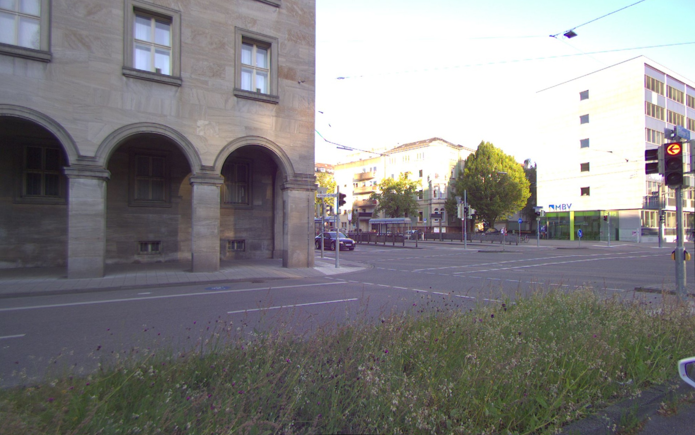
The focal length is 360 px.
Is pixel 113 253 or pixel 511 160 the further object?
pixel 511 160

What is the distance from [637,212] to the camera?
151 ft

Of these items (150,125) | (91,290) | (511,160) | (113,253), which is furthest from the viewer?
(511,160)

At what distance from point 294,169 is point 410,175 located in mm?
54223

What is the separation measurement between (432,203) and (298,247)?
50.7 m

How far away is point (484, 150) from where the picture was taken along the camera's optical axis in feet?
188

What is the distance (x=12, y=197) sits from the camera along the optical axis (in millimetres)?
13053

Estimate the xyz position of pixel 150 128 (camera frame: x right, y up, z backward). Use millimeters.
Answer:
(-6887, 3041, -12260)

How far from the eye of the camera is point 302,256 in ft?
49.4

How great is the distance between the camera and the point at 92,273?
11.4 m

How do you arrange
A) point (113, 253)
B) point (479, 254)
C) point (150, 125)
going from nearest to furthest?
point (150, 125) < point (113, 253) < point (479, 254)

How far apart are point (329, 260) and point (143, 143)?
9475 mm

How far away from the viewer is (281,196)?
15208 mm

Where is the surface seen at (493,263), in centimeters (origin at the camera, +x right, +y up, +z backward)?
(658, -190, -1632)

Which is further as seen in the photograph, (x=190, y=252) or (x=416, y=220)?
(x=416, y=220)

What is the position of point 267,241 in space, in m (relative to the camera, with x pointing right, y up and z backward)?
(-4.13, -1.01, -17.79)

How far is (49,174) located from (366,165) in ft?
210

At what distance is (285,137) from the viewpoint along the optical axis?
14.8m

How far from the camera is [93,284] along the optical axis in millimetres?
10056

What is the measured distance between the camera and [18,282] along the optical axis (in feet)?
32.7

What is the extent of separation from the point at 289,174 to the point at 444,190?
51774 mm

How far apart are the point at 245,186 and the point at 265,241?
9.02 feet

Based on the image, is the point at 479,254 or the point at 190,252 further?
the point at 479,254
